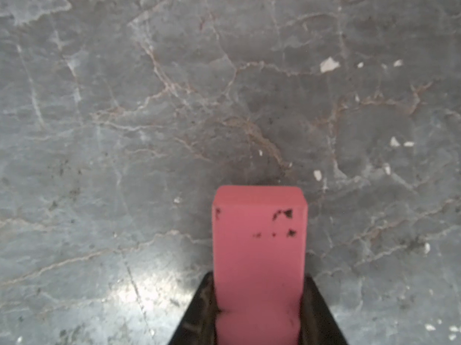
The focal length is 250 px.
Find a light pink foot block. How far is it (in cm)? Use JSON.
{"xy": [259, 217], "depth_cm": 8.4}
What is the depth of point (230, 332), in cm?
8.9
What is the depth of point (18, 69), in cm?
8.9
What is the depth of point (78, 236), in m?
0.096
